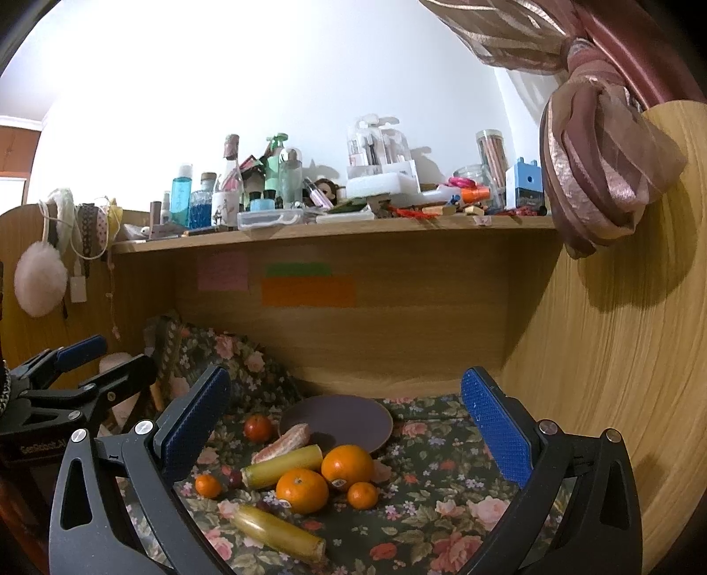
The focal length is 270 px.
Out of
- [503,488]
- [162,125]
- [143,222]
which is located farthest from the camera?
[162,125]

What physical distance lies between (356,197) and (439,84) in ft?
1.358

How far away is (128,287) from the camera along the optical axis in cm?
43.6

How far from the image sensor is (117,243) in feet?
1.216

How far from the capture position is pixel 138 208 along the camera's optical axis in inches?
24.04

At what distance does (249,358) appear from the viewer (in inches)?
19.73

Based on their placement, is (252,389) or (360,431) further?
(252,389)

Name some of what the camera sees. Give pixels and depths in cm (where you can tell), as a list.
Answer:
- wooden side wall [597,354]
- red tomato-like fruit [259,428]: 38.2 cm
- dark purple plate [338,420]: 45.4 cm

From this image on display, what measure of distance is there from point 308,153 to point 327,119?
0.092 m

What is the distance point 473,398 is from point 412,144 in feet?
1.740

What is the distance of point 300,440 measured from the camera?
349 millimetres

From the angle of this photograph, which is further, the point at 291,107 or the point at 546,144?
the point at 291,107

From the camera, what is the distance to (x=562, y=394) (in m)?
0.261

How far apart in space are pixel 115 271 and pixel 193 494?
426 mm

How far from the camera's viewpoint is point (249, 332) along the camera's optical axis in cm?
58.6

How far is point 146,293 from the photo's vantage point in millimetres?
493

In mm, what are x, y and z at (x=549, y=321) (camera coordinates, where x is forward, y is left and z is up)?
(315, -296, -42)

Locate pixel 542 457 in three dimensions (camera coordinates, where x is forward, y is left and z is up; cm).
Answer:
(4.8, -5.2, -4.3)
